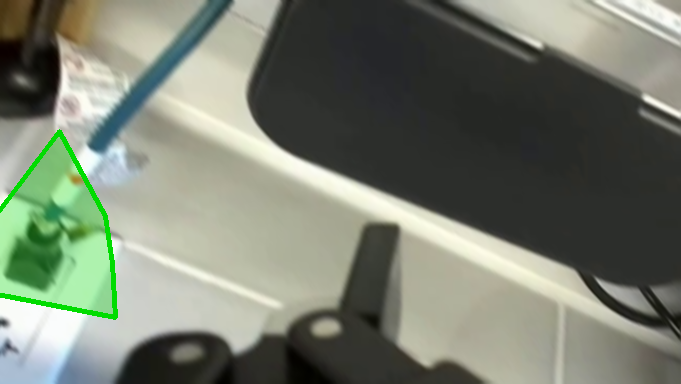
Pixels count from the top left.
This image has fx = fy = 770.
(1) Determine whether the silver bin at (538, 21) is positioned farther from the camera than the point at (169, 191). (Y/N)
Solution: N
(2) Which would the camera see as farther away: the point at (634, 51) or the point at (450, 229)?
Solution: the point at (450, 229)
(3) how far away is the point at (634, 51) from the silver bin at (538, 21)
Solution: approx. 49 millimetres
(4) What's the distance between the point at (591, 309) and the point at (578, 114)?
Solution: approx. 359 millimetres
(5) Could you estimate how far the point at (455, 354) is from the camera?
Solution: approx. 547 millimetres
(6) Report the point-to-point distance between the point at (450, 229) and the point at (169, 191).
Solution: approx. 209 millimetres
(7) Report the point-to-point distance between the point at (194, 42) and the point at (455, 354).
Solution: approx. 307 millimetres
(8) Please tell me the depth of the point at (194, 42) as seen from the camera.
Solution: approx. 343 millimetres
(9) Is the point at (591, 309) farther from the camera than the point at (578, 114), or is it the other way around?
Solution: the point at (591, 309)
